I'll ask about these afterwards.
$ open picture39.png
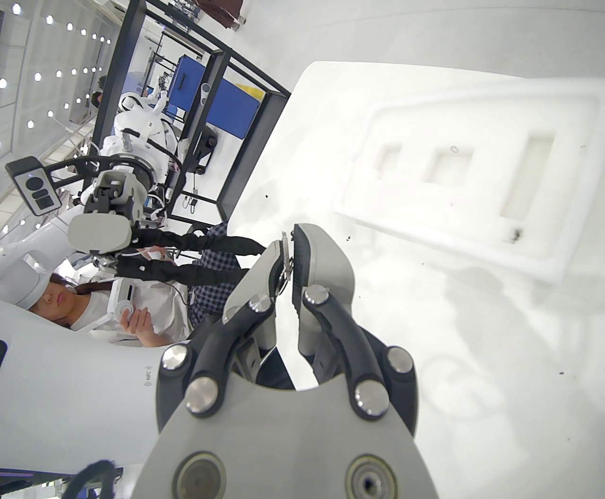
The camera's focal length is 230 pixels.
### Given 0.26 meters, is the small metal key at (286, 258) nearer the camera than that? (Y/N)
Y

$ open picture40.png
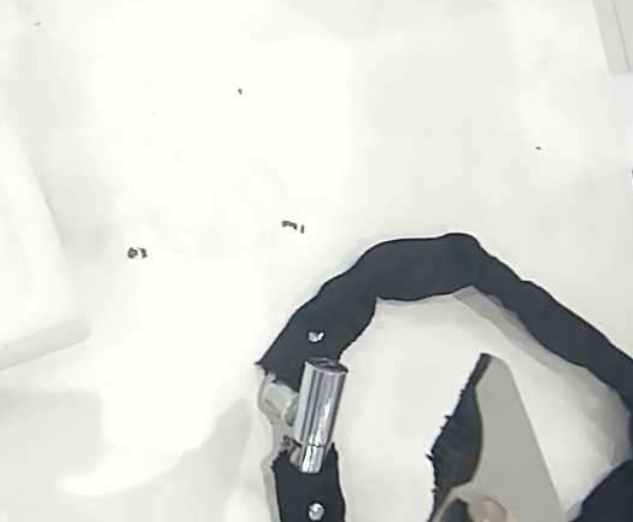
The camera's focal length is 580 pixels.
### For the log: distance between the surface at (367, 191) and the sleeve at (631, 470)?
0.194 meters

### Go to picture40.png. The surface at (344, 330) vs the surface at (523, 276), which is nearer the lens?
Going with the surface at (344, 330).

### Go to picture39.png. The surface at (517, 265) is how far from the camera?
Roughly 0.204 meters from the viewpoint.

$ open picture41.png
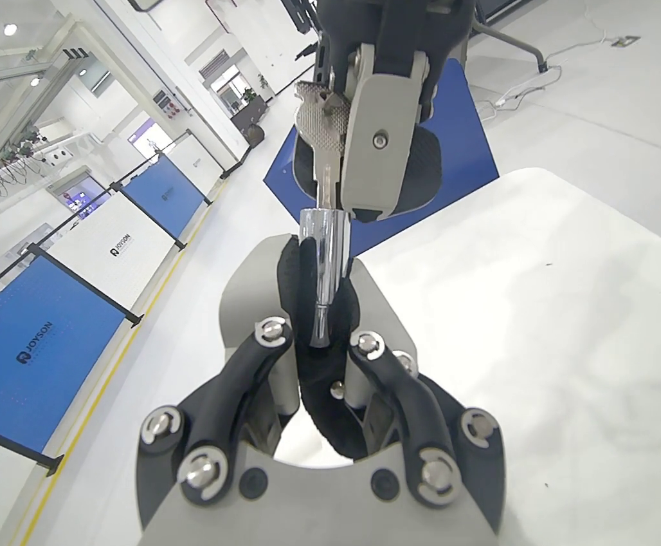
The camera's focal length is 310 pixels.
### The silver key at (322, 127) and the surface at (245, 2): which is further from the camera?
The surface at (245, 2) lies farther out.

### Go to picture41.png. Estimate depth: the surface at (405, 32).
Roughly 0.087 meters.

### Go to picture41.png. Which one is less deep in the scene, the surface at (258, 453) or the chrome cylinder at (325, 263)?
The nearer one is the surface at (258, 453).

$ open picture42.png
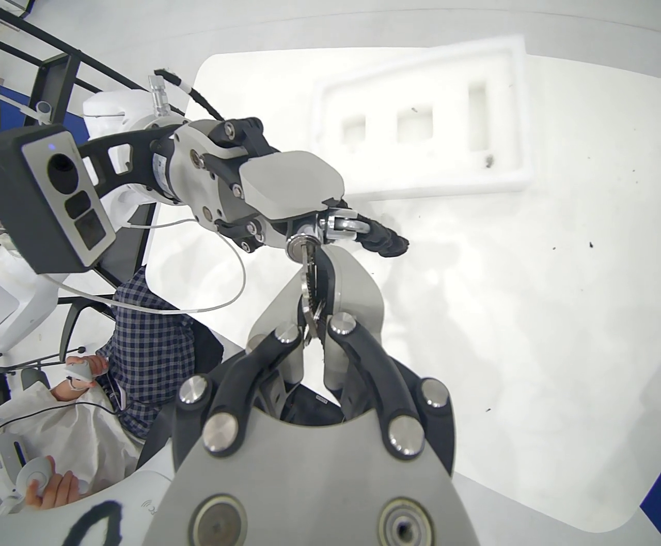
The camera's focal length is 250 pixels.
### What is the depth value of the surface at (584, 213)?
It's about 0.289 meters away.

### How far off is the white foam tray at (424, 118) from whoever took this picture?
Depth: 0.351 meters.

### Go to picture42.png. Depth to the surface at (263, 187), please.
About 0.117 meters from the camera.

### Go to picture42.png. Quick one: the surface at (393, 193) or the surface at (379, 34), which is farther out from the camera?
That's the surface at (379, 34).

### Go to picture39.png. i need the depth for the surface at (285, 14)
The camera is 2.132 meters from the surface at (285, 14).

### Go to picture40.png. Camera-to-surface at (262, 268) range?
About 0.291 meters from the camera.

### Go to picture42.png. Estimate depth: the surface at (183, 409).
It's about 0.063 meters away.

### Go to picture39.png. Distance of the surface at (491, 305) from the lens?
Close to 0.240 meters.

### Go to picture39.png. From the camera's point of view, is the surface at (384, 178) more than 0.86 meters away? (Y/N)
N

